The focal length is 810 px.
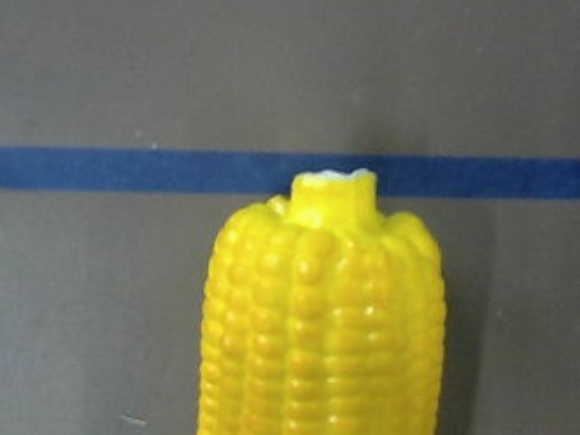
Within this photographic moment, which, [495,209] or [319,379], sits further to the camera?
[495,209]

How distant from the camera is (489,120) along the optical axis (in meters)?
0.189

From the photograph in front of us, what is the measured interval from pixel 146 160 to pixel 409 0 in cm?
6.9

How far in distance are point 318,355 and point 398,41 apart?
7.6 centimetres

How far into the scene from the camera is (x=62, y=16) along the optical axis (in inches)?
7.19

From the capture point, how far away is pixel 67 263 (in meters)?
0.191

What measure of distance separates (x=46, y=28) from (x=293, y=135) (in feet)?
0.195

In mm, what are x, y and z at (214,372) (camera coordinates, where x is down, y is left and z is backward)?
(32, 15, -165)

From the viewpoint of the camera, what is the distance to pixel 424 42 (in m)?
0.186

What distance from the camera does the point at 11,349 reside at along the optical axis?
19.4 cm

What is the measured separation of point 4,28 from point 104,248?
0.053 m

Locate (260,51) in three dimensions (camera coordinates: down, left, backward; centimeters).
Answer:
(-3.7, 0.7, -18.5)

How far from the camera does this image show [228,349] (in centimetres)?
15.9

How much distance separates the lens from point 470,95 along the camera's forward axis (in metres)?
0.188

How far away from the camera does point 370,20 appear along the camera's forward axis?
0.606ft

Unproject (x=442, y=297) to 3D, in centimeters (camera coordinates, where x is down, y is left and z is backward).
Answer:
(1.6, -3.1, -16.5)

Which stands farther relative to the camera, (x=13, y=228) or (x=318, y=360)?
(x=13, y=228)

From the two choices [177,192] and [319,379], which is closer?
[319,379]

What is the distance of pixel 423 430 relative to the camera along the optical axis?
0.165 m
